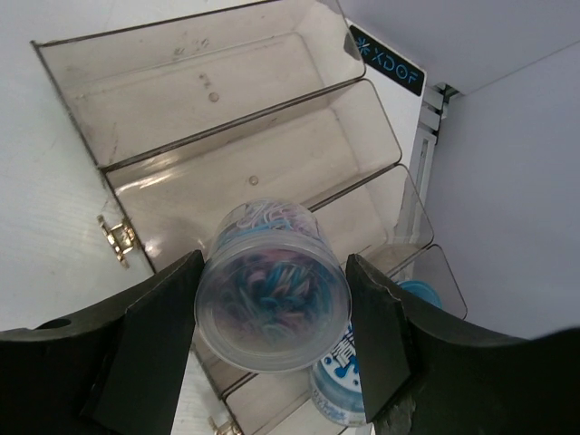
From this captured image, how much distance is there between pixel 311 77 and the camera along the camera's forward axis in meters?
0.348

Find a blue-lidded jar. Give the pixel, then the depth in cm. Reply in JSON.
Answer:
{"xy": [349, 385], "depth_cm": 22.1}

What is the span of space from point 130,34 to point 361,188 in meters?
0.239

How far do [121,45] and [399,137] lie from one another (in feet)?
0.931

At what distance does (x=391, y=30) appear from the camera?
0.388 meters

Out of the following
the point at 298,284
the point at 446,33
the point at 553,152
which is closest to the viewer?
the point at 298,284

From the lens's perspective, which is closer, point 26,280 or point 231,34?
point 26,280

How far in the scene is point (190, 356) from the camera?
0.912ft

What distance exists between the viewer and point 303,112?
0.329 m

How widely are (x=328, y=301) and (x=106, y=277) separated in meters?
0.195

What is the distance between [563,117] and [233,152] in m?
0.310

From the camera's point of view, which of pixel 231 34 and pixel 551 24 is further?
pixel 551 24

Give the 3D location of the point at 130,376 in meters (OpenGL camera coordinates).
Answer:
(-0.038, -0.036, -0.082)

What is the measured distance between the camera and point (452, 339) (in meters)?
0.062

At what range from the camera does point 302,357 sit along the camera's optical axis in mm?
136

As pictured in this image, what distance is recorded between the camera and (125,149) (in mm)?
271

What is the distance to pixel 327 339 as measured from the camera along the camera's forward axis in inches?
5.32

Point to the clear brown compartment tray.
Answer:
(227,109)

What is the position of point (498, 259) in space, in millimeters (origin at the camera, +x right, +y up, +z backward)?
(203, -36, -343)
